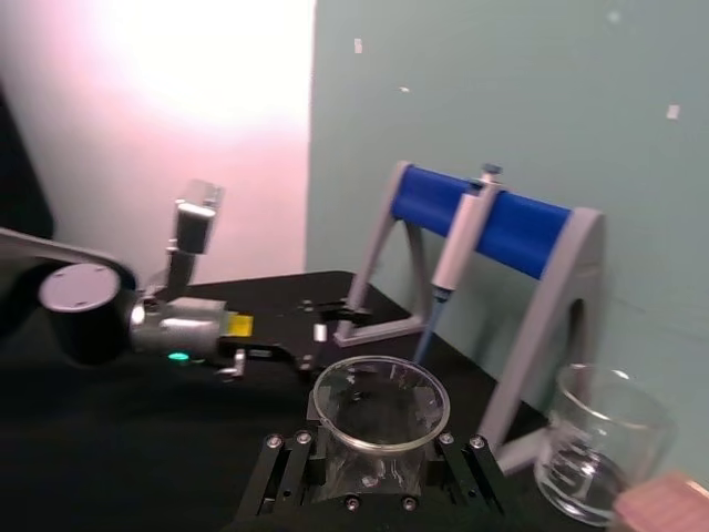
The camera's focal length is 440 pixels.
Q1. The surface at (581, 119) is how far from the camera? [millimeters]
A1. Approx. 462 mm

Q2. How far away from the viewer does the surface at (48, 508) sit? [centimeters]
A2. Approx. 36.4 cm

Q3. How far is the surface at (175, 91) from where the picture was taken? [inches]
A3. Approx. 37.0 in

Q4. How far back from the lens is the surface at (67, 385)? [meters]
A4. Approx. 0.515 m

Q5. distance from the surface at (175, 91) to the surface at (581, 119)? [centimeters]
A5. Approx. 81.8 cm

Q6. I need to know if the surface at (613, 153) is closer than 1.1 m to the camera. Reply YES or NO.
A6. YES

